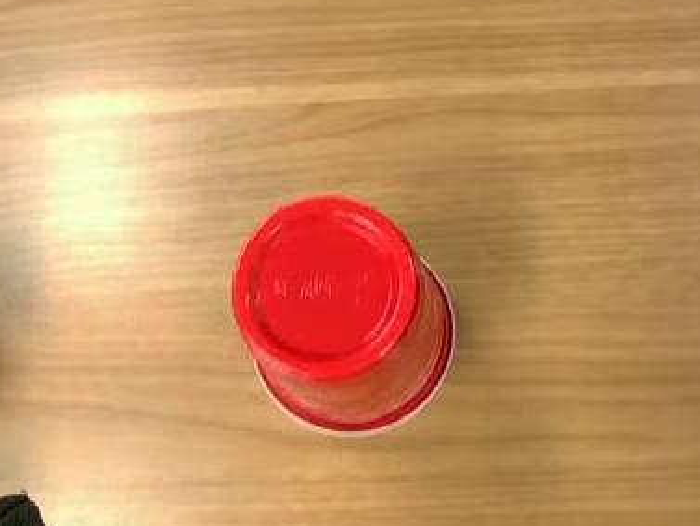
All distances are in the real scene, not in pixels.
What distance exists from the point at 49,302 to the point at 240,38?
16.9 centimetres

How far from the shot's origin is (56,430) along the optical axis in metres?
0.35

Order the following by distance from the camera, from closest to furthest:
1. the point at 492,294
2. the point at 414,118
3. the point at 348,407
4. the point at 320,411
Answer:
the point at 348,407
the point at 320,411
the point at 492,294
the point at 414,118

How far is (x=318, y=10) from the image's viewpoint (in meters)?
0.39

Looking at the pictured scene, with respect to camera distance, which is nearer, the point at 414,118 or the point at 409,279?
the point at 409,279

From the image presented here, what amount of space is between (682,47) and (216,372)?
11.40 inches

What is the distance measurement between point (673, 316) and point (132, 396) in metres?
0.26

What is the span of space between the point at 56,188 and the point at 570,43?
0.911 ft

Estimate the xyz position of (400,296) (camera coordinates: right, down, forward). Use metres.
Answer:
(0.017, 0.011, 0.235)

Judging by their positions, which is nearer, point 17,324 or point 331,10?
point 17,324

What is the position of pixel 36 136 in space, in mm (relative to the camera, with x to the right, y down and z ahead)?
(-165, -66, 388)

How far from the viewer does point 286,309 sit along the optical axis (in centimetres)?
23.8

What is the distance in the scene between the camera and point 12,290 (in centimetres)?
37.0

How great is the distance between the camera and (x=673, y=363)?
1.085 ft

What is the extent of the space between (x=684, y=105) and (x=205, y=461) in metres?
0.30

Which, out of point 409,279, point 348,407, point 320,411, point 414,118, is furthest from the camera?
point 414,118

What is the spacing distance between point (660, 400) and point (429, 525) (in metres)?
0.12

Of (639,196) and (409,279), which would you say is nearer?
(409,279)

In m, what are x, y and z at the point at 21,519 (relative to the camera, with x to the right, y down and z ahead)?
(-0.041, 0.032, 0.092)

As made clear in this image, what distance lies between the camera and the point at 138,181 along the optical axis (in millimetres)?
377

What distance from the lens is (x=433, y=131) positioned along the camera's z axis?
0.37 metres

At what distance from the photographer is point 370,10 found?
0.39m

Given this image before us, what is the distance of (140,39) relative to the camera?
396 millimetres
